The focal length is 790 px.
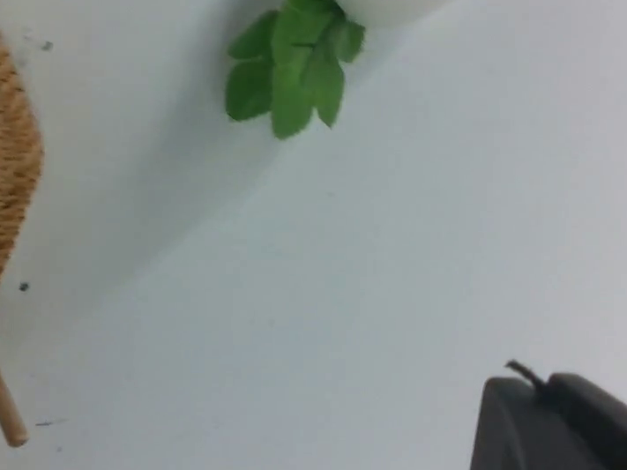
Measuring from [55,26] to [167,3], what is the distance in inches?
1.92

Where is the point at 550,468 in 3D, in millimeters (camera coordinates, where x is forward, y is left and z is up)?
(91, -26, -26)

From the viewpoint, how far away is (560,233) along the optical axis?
0.313 m

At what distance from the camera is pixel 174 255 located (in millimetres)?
324

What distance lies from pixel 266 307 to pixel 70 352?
8.7cm

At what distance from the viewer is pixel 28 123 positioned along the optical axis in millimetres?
310

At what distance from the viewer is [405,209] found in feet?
1.039

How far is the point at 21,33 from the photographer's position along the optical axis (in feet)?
1.071

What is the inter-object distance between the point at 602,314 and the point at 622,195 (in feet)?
0.148

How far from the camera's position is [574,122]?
12.24 inches

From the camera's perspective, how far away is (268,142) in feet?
1.049

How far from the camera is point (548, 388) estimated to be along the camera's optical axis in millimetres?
114

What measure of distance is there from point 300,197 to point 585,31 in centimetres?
12.2

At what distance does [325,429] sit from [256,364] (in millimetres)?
38

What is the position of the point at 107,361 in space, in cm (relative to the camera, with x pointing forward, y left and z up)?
(32.8, 8.7, -5.3)

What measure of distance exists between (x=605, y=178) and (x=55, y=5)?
0.750 feet

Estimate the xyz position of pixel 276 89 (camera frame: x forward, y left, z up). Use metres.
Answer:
(0.281, 0.013, 0.051)

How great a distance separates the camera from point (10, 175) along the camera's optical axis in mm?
297
